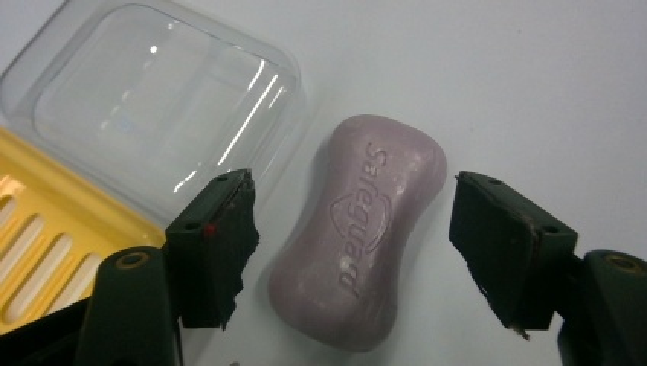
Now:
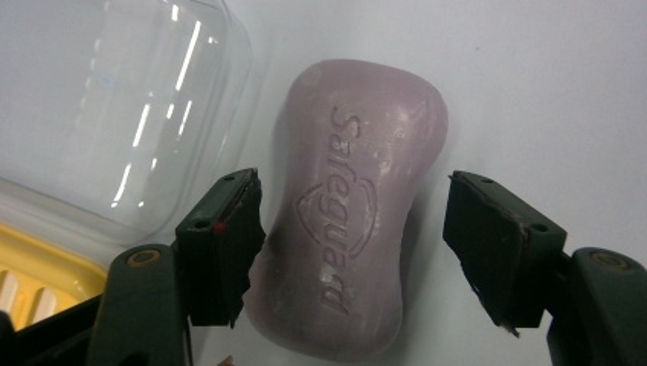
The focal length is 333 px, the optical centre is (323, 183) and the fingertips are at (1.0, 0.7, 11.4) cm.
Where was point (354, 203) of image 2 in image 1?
[374, 211]
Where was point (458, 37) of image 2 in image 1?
[459, 119]
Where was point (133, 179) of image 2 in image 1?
[193, 180]
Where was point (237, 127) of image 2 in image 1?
[283, 155]
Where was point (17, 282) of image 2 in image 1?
[70, 244]
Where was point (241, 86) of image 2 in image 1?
[293, 126]
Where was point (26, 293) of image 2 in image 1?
[75, 256]
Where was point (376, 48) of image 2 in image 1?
[398, 116]
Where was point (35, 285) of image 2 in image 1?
[86, 249]
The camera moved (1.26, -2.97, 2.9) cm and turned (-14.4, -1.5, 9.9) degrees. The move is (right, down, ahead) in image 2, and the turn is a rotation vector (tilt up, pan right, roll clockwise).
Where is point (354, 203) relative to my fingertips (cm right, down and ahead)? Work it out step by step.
Same point in image 1: (374, 211)
Lens distortion: small
Corrected for the turn = (374, 211) rotated by (14.4, 1.5, -9.9) degrees = (381, 117)
Parallax in y = 117 − 203 = -86 px
Pixels from centre = 117 − 183 = -66 px
Depth = (focal length × move down − pixels from centre × move ahead) ÷ parallax = (333 × (-2.97) − (-66) × 2.9) ÷ (-86) = (-989.01 − (-191.4)) ÷ (-86) = -797.61 ÷ (-86) = 9.3 cm
Right of the camera = (x − centre x) × depth ÷ focal length = (354 − 323) × 9.3 ÷ 333 = 0.9 cm
Down from the camera = (y − centre y) × depth ÷ focal length = (203 − 183) × 9.3 ÷ 333 = 0.6 cm
Offset = (right, down, depth) − fingertips = (0.9, 0.6, 9.3) − (1.0, 0.7, 11.4) = (-0.1, -0.1, -2.1) cm
Between the fingers? yes
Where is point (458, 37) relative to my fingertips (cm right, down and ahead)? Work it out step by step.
Same point in image 1: (459, 119)
Lens distortion: small
Corrected for the turn = (459, 119) rotated by (14.4, 1.5, -9.9) degrees = (461, -2)
Parallax in y = -2 − 37 = -39 px
Pixels from centre = -2 − 183 = -185 px
Depth = (focal length × move down − pixels from centre × move ahead) ÷ parallax = (333 × (-2.97) − (-185) × 2.9) ÷ (-39) = (-989.01 − (-536.5)) ÷ (-39) = -452.51 ÷ (-39) = 11.6 cm
Right of the camera = (x − centre x) × depth ÷ focal length = (458 − 323) × 11.6 ÷ 333 = 4.7 cm
Down from the camera = (y − centre y) × depth ÷ focal length = (37 − 183) × 11.6 ÷ 333 = -5.1 cm
Offset = (right, down, depth) − fingertips = (4.7, -5.1, 11.6) − (1.0, 0.7, 11.4) = (3.7, -5.8, 0.2) cm
Between the fingers? no
